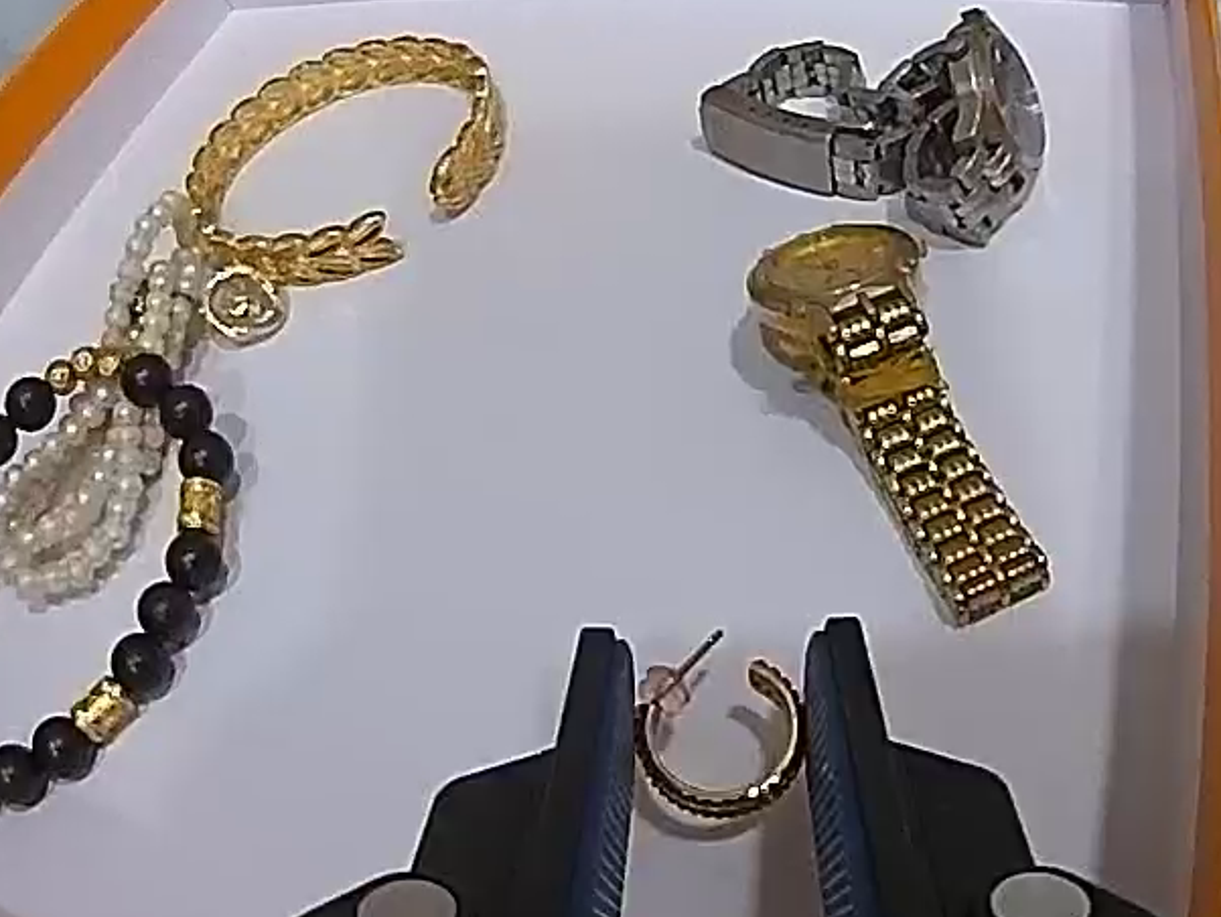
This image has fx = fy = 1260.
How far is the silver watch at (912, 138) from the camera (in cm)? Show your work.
Actual size ~ 4.6 cm
Endpoints: (749, 170), (1042, 113)
Size in the image = sqrt((1042 - 749)**2 + (170 - 113)**2) = 298 px
Distance = focal length * actual size / size in the image = 1260 * 4.6 / 298 = 19.4 cm
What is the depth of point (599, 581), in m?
0.15
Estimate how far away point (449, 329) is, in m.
0.19
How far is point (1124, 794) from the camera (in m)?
0.12
